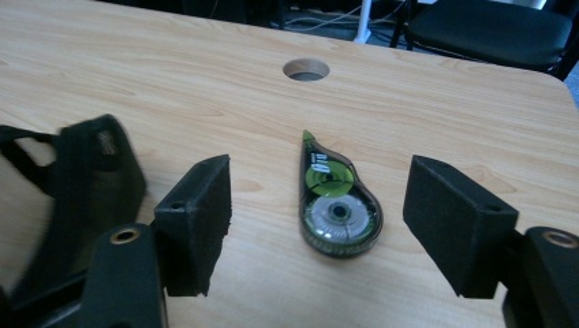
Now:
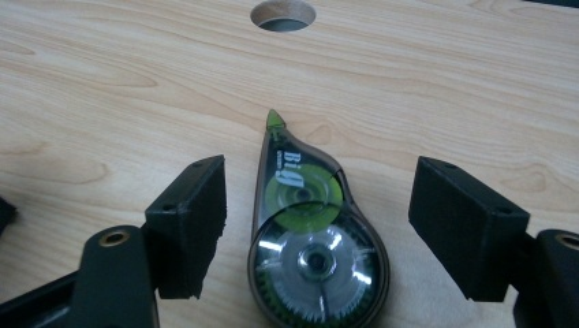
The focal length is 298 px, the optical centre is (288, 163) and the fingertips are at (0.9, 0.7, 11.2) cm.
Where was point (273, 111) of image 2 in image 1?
[306, 131]
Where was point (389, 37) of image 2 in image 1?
[382, 85]
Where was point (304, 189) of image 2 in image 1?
[329, 173]
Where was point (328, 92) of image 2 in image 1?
[340, 121]
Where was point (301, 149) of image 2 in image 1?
[325, 153]
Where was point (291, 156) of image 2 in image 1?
[320, 156]
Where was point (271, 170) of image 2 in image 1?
[308, 163]
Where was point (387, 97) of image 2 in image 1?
[380, 124]
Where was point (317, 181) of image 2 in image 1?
[337, 170]
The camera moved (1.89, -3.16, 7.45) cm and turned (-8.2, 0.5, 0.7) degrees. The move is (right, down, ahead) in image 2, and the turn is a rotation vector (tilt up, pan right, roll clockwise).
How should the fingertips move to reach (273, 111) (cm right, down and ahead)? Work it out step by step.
In image 1: (306, 131)
Lens distortion: small
With the camera's turn undone = (306, 131) rotated by (8.2, -0.5, -0.7) degrees = (303, 87)
Parallax in x = 303 - 273 = 30 px
Pixels from centre = 303 - 288 = 15 px
Depth = (focal length · move right - pixels from centre · move ahead) / parallax = (298 · 1.89 - 15 · 7.45) / 30 = (563.22 - 111.75) / 30 = 451.47 / 30 = 15.0 cm
Right of the camera = (x - centre x) · depth / focal length = (273 - 288) · 15.0 / 298 = -0.8 cm
Down from the camera = (y - centre y) · depth / focal length = (111 - 163) · 15.0 / 298 = -2.6 cm
From the fingertips = (right, down, depth) - fingertips = (-0.8, -2.6, 15.0) - (0.9, 0.7, 11.2) = (-1.7, -3.3, 3.8) cm
Would closing now pinch that exact spot? no
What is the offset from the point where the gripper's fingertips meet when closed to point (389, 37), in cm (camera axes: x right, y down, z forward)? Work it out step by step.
In image 1: (382, 85)
Lens distortion: small
With the camera's turn undone = (382, 85) rotated by (8.2, -0.5, -0.7) degrees = (383, 36)
Parallax in x = 383 - 389 = -6 px, too small to triangulate
Depth ≈ 20.6 cm
Right of the camera = (x - centre x) · depth / focal length = (389 - 288) · 20.6 / 298 = 7.0 cm
Down from the camera = (y - centre y) · depth / focal length = (37 - 163) · 20.6 / 298 = -8.7 cm
From the fingertips = (right, down, depth) - fingertips = (7.0, -8.7, 20.6) - (0.9, 0.7, 11.2) = (6.1, -9.4, 9.4) cm
Would closing now pinch that exact spot? no
